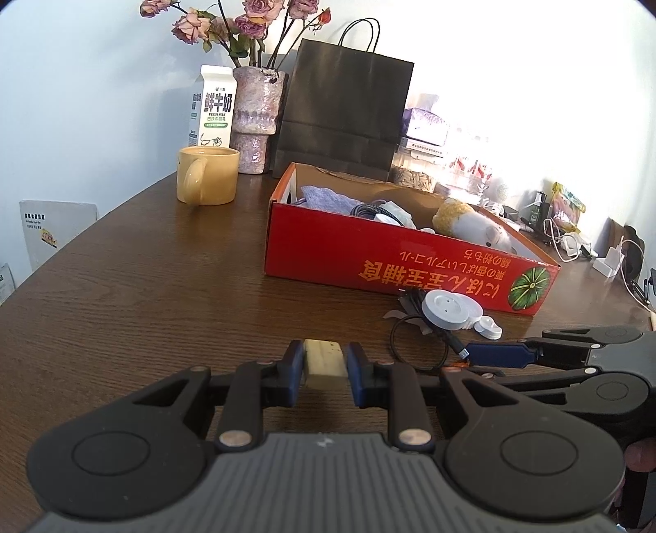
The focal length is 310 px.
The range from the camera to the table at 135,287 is 0.222 meters.
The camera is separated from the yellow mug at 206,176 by 0.387 meters.
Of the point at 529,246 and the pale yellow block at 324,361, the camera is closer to the pale yellow block at 324,361.
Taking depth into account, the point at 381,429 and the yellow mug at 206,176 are 0.377 meters apart.
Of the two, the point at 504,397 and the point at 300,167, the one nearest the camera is the point at 504,397.
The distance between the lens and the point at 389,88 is 0.560 meters.
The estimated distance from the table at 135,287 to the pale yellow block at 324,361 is 0.183 meters.
